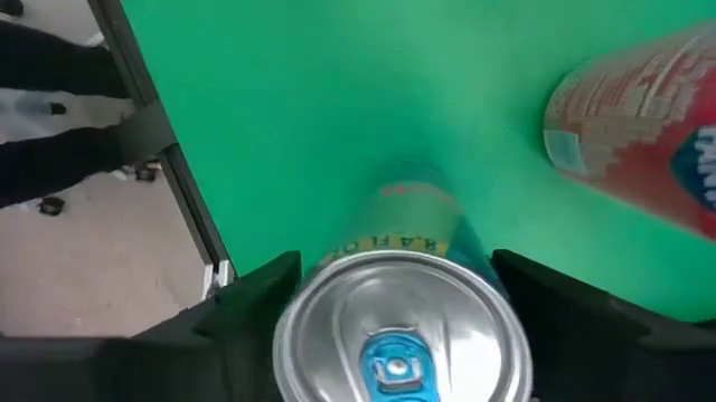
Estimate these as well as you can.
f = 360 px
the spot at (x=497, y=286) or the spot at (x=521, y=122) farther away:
The spot at (x=521, y=122).
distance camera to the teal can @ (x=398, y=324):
81 mm.
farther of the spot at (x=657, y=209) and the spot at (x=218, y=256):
The spot at (x=218, y=256).
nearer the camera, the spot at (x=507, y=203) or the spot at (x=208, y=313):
The spot at (x=208, y=313).
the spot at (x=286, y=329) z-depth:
83 mm.
